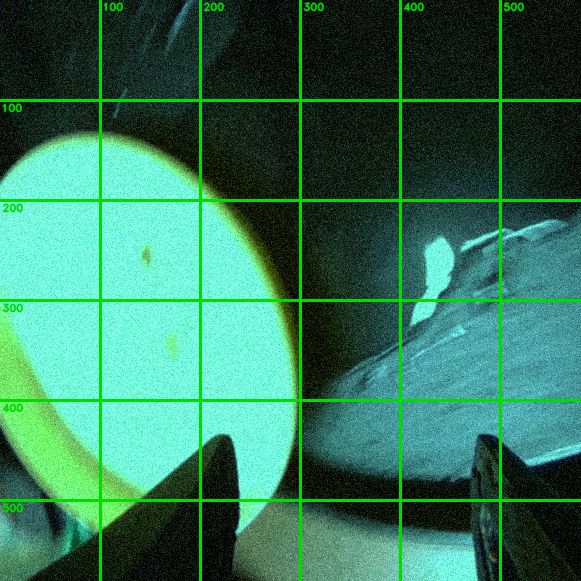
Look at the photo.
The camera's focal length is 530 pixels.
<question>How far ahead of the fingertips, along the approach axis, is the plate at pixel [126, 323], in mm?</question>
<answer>147 mm</answer>
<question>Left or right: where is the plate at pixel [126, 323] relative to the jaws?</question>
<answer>left</answer>
